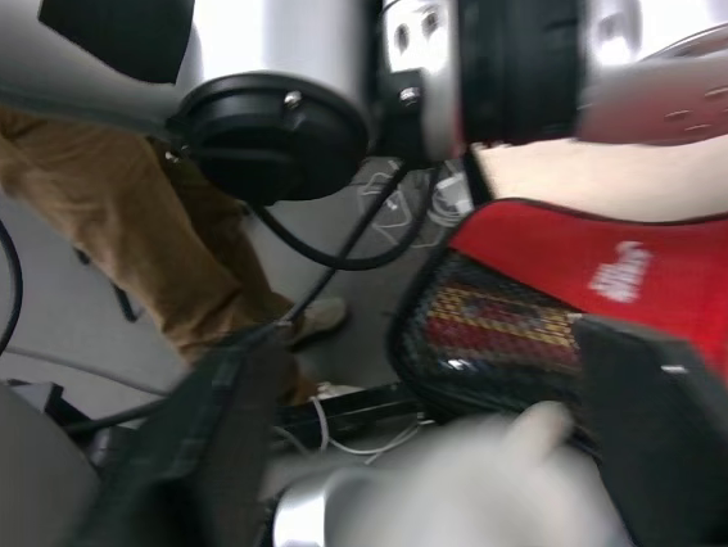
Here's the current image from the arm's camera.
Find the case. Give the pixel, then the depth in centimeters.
column 606, row 276, 21.2 centimeters
